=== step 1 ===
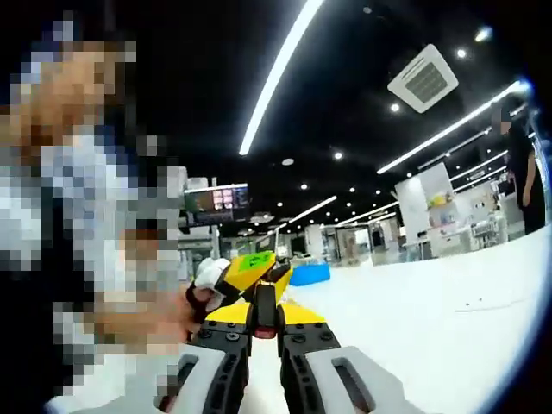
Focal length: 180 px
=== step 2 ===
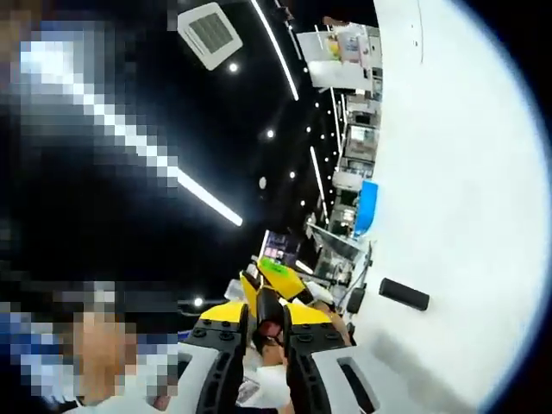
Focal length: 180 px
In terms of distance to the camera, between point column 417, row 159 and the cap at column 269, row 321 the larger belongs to point column 417, row 159.
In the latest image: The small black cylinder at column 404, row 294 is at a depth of 0.1 m.
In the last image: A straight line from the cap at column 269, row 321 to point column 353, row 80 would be 5.5 m long.
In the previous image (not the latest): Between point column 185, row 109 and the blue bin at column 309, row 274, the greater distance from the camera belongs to point column 185, row 109.
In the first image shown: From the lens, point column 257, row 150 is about 3.2 m away.
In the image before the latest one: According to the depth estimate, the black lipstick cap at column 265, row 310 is 0.1 m from the camera.
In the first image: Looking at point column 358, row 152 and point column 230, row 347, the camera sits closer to point column 230, row 347.
